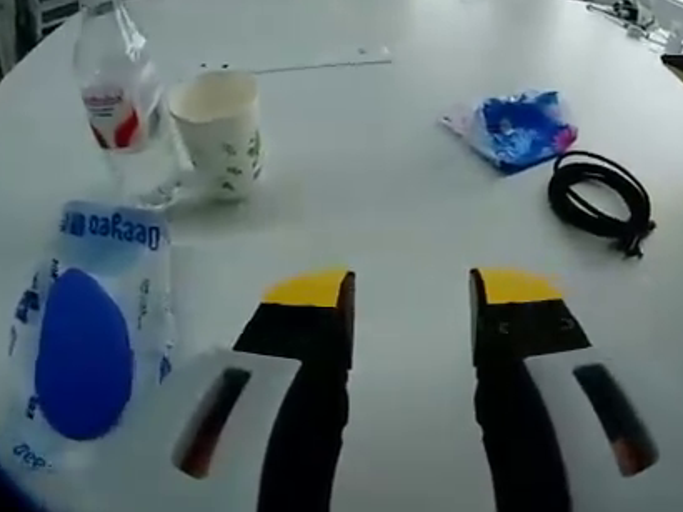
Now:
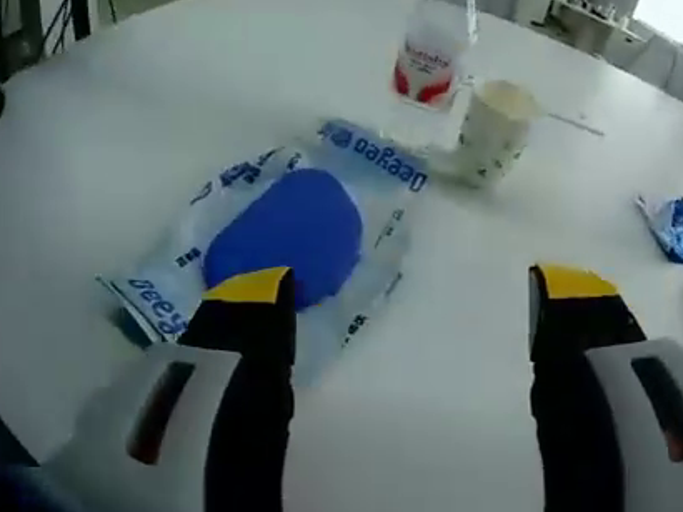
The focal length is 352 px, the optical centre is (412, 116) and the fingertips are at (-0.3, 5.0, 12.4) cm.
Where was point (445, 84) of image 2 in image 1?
[132, 118]
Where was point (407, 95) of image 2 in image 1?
[109, 147]
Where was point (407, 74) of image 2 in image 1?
[97, 125]
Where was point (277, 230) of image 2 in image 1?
[63, 354]
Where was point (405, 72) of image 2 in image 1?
[95, 124]
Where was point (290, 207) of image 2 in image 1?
[65, 324]
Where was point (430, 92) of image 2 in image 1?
[124, 134]
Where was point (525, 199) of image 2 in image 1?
[304, 183]
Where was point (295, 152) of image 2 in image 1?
[52, 259]
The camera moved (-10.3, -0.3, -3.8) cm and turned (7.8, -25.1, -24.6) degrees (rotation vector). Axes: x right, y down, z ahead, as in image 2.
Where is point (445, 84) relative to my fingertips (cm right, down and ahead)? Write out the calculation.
In image 1: (132, 118)
Lens distortion: too large to triangulate
Depth by eye ≈ 26.2 cm
Right of the camera = (x - centre x) · depth / focal length = (445 - 412) · 26.2 / 352 = 2.5 cm
Down from the camera = (y - centre y) · depth / focal length = (84 - 116) · 26.2 / 352 = -2.4 cm
From the fingertips = (right, down, depth) - fingertips = (2.5, -2.4, 26.2) - (-0.3, 5.0, 12.4) = (2.8, -7.4, 13.8) cm
Is that point where the fingertips would close? no
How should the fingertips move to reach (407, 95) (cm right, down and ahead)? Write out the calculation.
In image 1: (109, 147)
Lens distortion: too large to triangulate
Depth by eye ≈ 27.2 cm
Right of the camera = (x - centre x) · depth / focal length = (407 - 412) · 27.2 / 352 = -0.4 cm
Down from the camera = (y - centre y) · depth / focal length = (95 - 116) · 27.2 / 352 = -1.6 cm
From the fingertips = (right, down, depth) - fingertips = (-0.4, -1.6, 27.2) - (-0.3, 5.0, 12.4) = (-0.1, -6.6, 14.8) cm
Is that point where the fingertips would close? no
